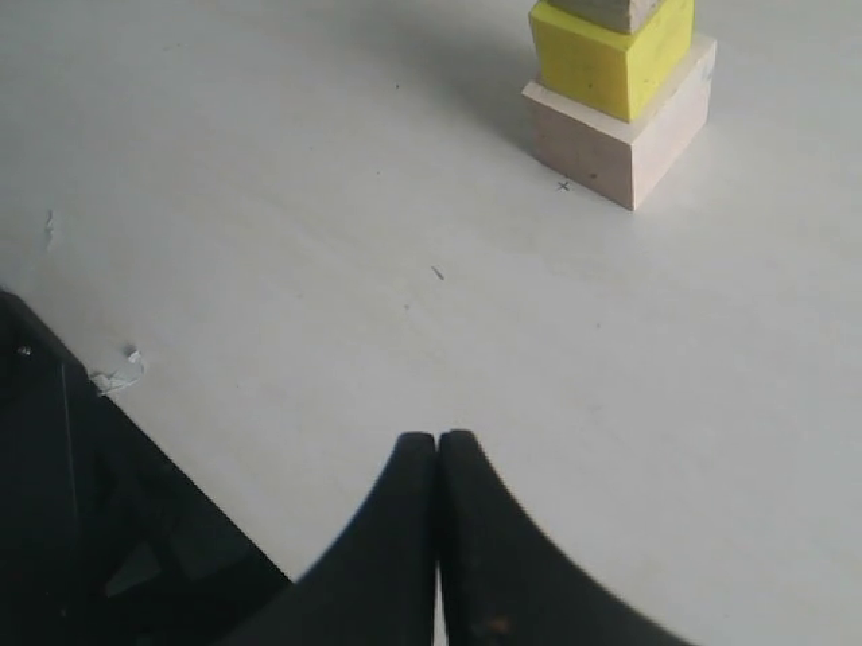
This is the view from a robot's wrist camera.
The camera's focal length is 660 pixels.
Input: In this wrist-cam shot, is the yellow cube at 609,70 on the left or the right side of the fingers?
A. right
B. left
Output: A. right
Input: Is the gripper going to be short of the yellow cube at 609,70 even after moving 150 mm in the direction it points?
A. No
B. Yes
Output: B. Yes
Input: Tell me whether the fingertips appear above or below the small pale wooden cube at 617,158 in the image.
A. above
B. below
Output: B. below
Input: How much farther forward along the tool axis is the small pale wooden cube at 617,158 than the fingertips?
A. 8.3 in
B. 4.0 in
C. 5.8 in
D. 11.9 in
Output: D. 11.9 in
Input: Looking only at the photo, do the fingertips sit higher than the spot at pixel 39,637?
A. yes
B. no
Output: A. yes
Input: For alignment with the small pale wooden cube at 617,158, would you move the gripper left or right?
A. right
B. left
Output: A. right
